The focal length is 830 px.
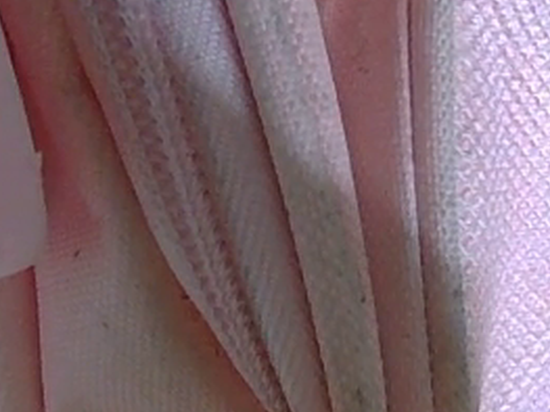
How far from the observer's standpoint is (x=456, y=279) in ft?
0.271

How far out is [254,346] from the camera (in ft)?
0.263

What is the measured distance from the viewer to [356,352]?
0.077 metres

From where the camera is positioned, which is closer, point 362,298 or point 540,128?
point 362,298

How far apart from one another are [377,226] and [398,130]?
0.033 ft

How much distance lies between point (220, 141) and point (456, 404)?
0.034m

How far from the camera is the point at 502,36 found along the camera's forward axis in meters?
0.092

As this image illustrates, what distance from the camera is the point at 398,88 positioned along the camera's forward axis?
0.084 metres

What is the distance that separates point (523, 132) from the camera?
0.095 m

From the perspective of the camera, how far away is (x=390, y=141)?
83mm

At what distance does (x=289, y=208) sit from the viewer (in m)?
0.077

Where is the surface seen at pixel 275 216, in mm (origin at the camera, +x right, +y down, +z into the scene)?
(0, 1, 78)

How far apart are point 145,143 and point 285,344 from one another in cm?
2.3

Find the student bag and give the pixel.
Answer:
[122,327]

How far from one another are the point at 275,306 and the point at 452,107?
28mm

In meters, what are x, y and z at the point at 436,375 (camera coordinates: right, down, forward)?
(0.016, 0.016, 0.079)
